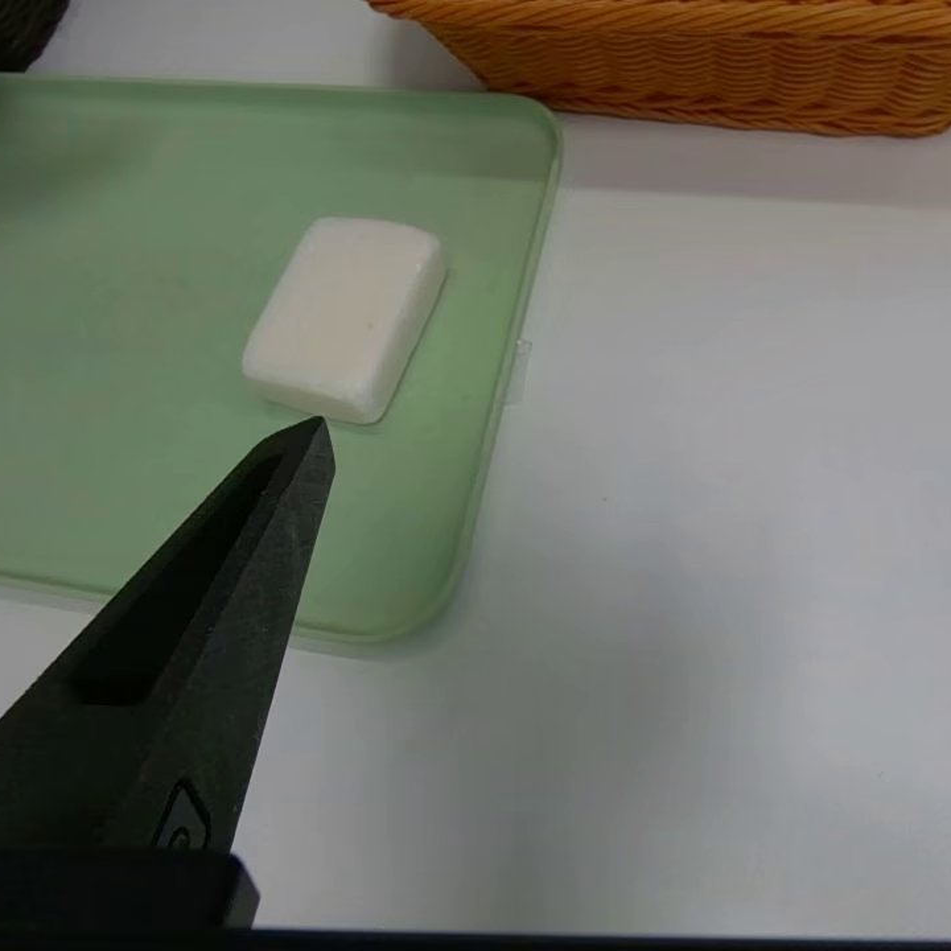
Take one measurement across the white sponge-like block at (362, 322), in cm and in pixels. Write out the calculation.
Real size ≈ 6.2 cm
Opposite edges: (279, 284), (414, 346)
Apparent size = √((414 − 279)² + (346 − 284)²) = 149 px
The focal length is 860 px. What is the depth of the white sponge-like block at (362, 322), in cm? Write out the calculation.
Distance from the camera = focal length × real size / apparent size = 860 × 6.2 / 149 = 35.8 cm
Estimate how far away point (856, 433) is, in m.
0.33
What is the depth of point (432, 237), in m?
0.36
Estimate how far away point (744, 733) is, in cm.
29.0
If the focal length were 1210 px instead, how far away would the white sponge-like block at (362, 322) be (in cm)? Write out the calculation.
Distance from the camera = focal length × real size / apparent size = 1210 × 6.2 / 149 = 50.3 cm
